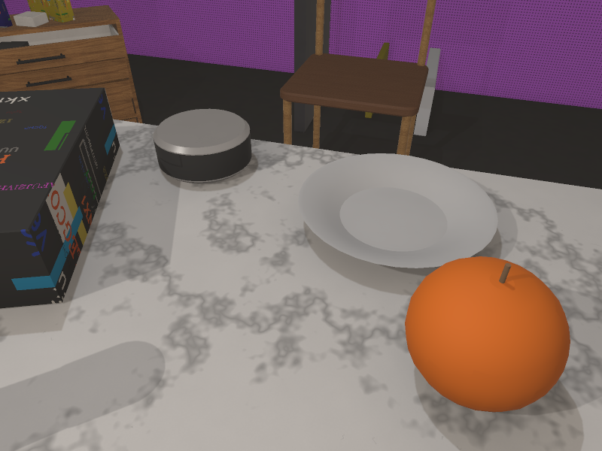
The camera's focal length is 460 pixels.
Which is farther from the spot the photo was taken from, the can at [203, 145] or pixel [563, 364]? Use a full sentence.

When the can at [203, 145] and pixel [563, 364] are compared by camera distance, the farther is the can at [203, 145].

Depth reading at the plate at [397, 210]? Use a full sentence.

The plate at [397, 210] lies at roughly 36.3 cm from the camera.

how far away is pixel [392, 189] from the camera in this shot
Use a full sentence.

The distance between the lens and pixel [392, 189] is 38.7 cm.

